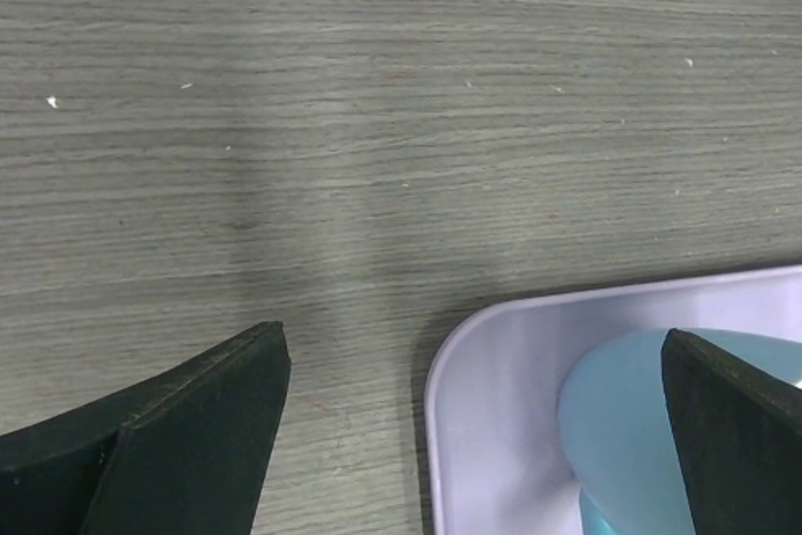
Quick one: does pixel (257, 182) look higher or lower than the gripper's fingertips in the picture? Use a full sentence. Pixel (257, 182) is higher in the picture.
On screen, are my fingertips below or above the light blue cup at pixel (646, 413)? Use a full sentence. In the photo, the fingertips are above the light blue cup at pixel (646, 413).
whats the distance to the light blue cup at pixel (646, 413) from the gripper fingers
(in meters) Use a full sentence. Measured from the fingertips, the light blue cup at pixel (646, 413) is 0.068 meters away.
